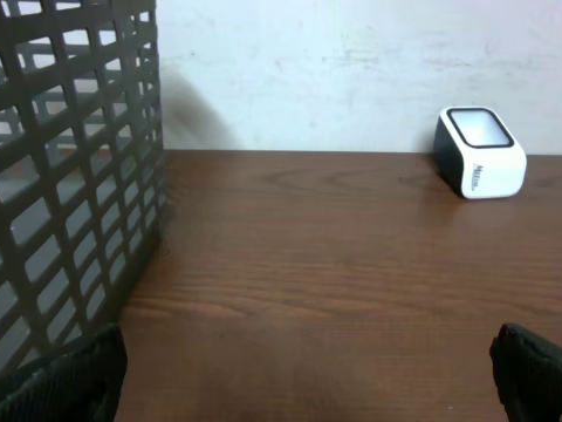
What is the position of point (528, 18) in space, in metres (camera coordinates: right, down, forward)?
(0.348, -0.271, 0.508)

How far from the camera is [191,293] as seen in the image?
0.347m

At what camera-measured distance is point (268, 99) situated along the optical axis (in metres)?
0.583

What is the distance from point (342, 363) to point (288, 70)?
1.397 feet

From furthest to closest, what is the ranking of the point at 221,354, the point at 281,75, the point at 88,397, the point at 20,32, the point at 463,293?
the point at 281,75
the point at 463,293
the point at 221,354
the point at 20,32
the point at 88,397

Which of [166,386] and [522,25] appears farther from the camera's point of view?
[522,25]

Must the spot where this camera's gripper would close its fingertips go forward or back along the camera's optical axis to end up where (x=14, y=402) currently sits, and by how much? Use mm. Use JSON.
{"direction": "back", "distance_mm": 27}

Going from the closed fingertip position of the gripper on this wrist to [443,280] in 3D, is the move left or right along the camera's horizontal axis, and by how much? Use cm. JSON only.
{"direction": "right", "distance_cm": 15.0}

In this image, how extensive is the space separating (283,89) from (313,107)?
0.052 m

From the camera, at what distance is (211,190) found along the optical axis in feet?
1.674

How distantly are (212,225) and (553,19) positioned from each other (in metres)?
0.547

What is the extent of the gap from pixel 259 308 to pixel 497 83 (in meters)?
0.501

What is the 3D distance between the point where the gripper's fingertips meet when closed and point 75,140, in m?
0.194

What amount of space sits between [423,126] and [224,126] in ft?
1.041

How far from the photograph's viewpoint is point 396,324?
311mm

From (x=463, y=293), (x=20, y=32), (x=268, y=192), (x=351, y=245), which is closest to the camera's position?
(x=20, y=32)

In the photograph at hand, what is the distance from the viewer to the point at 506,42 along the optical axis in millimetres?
525

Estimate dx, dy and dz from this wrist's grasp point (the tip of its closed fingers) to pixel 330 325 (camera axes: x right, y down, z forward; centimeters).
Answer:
(3.6, 6.1, 21.7)

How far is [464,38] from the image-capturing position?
0.525 metres

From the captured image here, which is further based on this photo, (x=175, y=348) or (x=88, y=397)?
(x=175, y=348)

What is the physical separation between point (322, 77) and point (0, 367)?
1.652ft

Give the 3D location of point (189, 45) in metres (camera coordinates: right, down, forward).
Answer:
(-0.129, -0.234, 0.545)

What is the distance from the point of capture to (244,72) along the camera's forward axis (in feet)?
1.847

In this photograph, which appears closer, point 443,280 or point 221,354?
point 221,354

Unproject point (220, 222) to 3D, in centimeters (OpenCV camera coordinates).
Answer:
(-6.9, 1.3, 44.6)

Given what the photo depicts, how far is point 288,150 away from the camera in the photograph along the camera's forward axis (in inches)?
24.35

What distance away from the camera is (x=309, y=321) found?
1.039 feet
